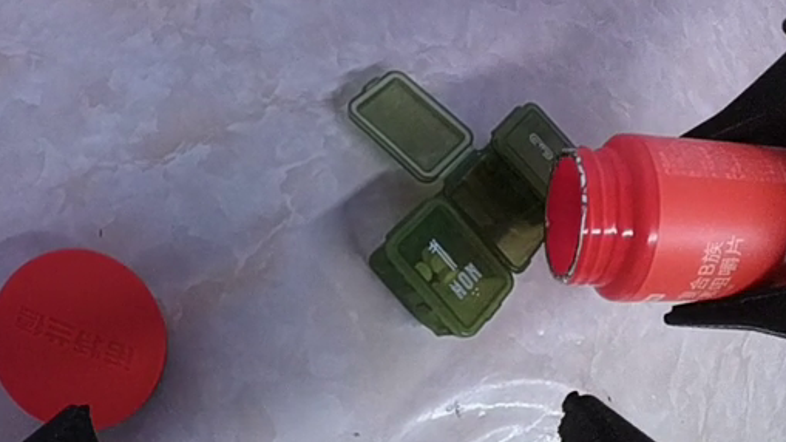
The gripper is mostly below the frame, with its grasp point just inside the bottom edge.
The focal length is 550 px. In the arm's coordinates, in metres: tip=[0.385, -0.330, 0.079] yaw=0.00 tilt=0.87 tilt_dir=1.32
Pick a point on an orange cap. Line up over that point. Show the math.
Orange cap: pixel (76, 328)
Spot straight below the gripper: (265, 414)
Error right in the image ≈ -0.057 m
Error up in the image ≈ 0.023 m
Image right, in the arm's axes = (cos(yaw), sin(yaw)) = (cos(0.00), sin(0.00)) = (1.000, 0.000)
Image up, in the arm's axes = (-sin(yaw), cos(yaw)) = (0.000, 1.000)
Move = error right · image right + error up · image up = -0.057 · (1.000, 0.000) + 0.023 · (0.000, 1.000) = (-0.057, 0.023) m
New position = tip + move = (0.385, -0.330) + (-0.057, 0.023) = (0.328, -0.307) m
Distance to move = √((-0.057)² + 0.023²) = 0.061 m
Lined up already (within 0.02 m)? 0.061 ≥ 0.02, so no
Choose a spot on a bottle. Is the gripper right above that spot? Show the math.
Bottle: pixel (652, 217)
Spot straight below the gripper: (265, 414)
Error right in the image ≈ 0.087 m
Error up in the image ≈ 0.046 m
Image right, in the arm's axes = (cos(yaw), sin(yaw)) = (cos(0.00), sin(0.00)) = (1.000, 0.000)
Image up, in the arm's axes = (-sin(yaw), cos(yaw)) = (0.000, 1.000)
Move = error right · image right + error up · image up = 0.087 · (1.000, 0.000) + 0.046 · (0.000, 1.000) = (0.087, 0.046) m
New position = tip + move = (0.385, -0.330) + (0.087, 0.046) = (0.472, -0.284) m
Distance to move = √(0.087² + 0.046²) = 0.098 m
Lined up (within 0.02 m)? 0.098 ≥ 0.02, so no
